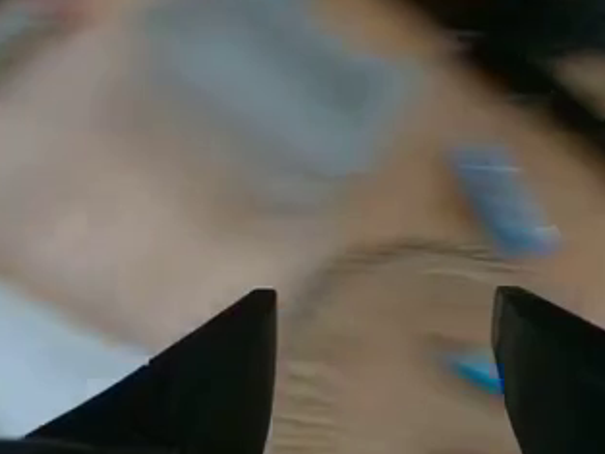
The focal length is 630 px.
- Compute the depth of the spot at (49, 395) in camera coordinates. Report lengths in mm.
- 348 millimeters
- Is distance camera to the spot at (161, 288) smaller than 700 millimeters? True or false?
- True
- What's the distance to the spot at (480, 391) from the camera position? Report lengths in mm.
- 492 millimeters
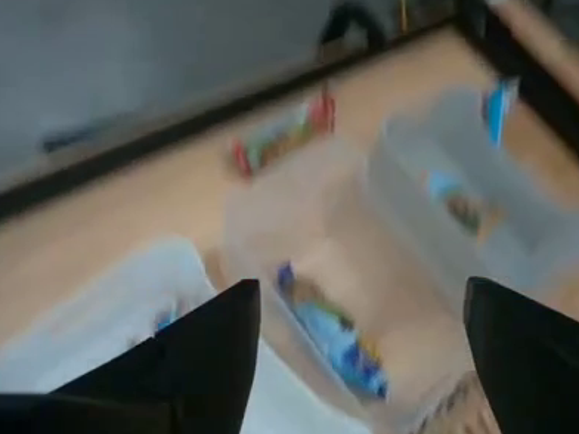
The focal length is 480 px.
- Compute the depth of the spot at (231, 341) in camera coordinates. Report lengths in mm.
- 83 millimeters
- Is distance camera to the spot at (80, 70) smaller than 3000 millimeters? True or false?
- True
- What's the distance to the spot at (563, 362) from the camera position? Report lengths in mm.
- 66 millimeters
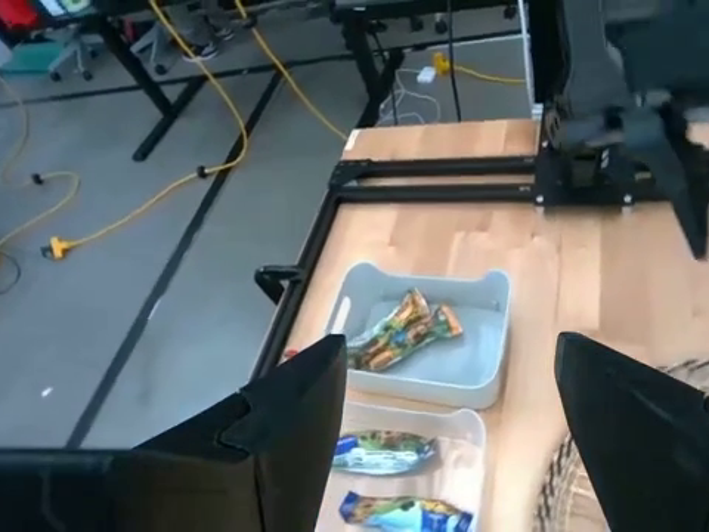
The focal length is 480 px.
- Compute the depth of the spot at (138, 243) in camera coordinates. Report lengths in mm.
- 2344 millimeters
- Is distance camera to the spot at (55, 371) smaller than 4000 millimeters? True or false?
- True
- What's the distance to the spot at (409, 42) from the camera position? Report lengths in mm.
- 2614 millimeters
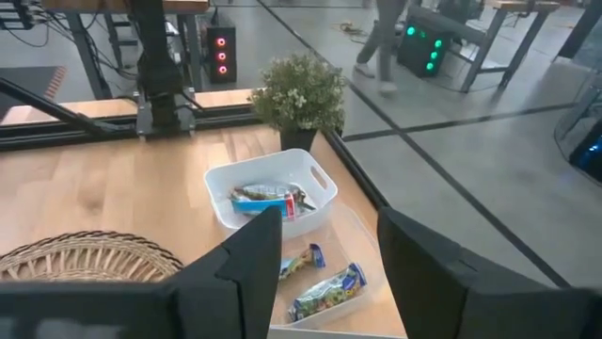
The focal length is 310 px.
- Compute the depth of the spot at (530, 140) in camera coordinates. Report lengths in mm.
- 2507 millimeters
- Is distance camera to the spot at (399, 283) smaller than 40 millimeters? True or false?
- False
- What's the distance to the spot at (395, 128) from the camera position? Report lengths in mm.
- 2473 millimeters
